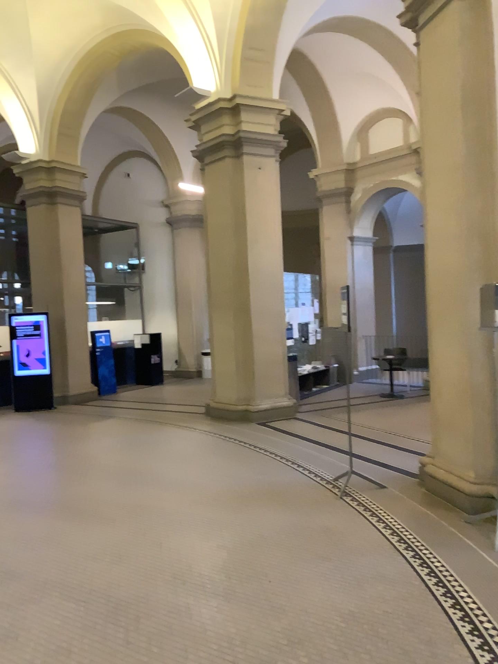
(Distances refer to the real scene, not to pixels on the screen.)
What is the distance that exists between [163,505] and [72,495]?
0.92 m

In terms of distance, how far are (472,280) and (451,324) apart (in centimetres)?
40

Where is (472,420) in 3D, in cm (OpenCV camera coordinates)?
(173, 74, 426)

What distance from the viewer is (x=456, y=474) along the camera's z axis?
4.41 m

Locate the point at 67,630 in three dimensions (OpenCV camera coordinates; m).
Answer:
(-0.93, 1.58, 2.86)

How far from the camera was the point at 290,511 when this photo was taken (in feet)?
14.3

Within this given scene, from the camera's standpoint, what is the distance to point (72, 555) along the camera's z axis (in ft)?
12.2

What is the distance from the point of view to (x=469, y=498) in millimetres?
4230

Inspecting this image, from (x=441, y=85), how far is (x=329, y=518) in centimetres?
352

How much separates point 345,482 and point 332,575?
5.48 ft

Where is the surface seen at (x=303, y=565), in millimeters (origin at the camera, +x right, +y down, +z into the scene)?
(348, 1506, 3455)

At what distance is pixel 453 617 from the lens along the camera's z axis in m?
2.82

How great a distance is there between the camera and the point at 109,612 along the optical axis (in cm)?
301

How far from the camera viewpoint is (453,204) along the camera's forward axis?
4.31m

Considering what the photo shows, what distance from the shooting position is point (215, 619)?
9.52 feet

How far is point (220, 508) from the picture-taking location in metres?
4.47
